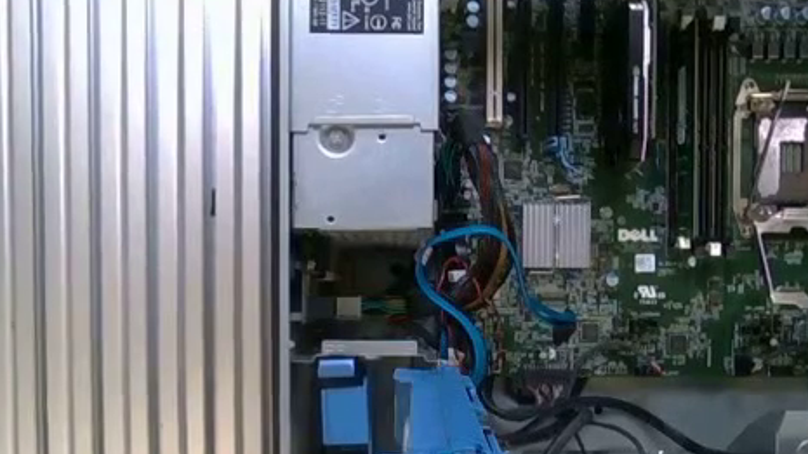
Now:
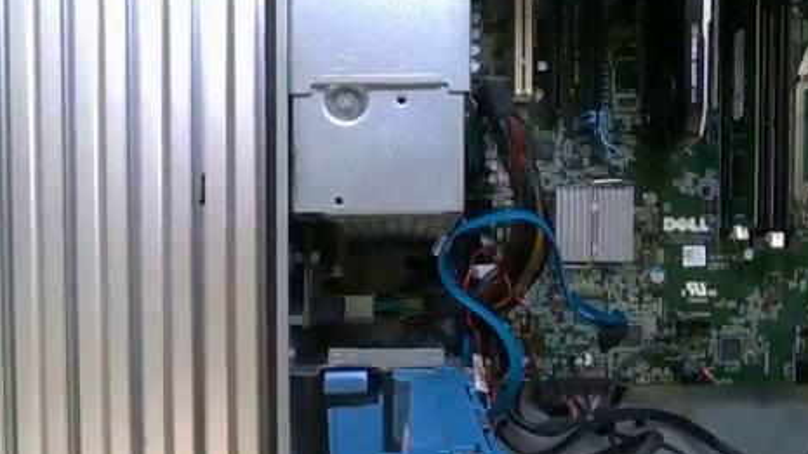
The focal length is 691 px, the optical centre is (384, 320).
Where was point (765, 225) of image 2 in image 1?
[706, 236]
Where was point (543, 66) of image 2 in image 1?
[511, 97]
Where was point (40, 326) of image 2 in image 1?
[69, 322]
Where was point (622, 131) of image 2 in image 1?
[582, 153]
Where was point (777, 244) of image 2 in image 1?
[715, 253]
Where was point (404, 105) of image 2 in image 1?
[384, 141]
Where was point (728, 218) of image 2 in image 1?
[674, 230]
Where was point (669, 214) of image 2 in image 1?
[623, 226]
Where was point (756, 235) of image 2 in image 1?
[697, 245]
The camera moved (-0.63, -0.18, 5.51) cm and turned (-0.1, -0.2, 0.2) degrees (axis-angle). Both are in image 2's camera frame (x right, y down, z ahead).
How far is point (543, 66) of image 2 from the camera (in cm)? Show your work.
Match in image 1: (511, 97)
Lens distortion: small
Without the rotation = (511, 97) rotated by (0.1, 0.2, -0.2) degrees = (513, 95)
Parallax in x = 513 - 543 = -30 px
Pixels from centre = 513 - 384 = 129 px
Depth = (focal length * move right - pixels from centre * move ahead) / parallax = (691 * (-0.63) - 129 * 5.51) / (-30) = (-435.33 - 710.79) / (-30) = -1146.12 / (-30) = 38.2 cm
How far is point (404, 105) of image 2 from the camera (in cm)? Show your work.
Match in image 1: (384, 141)
Lens distortion: small
Without the rotation = (384, 141) rotated by (0.1, 0.2, -0.2) degrees = (386, 140)
Parallax in y = 140 - 105 = 35 px
Pixels from centre = 140 - 320 = -180 px
Depth = (focal length * move down - pixels from centre * move ahead) / parallax = (691 * (-0.18) - (-180) * 5.51) / 35 = (-124.38 - (-991.8)) / 35 = 867.42 / 35 = 24.8 cm
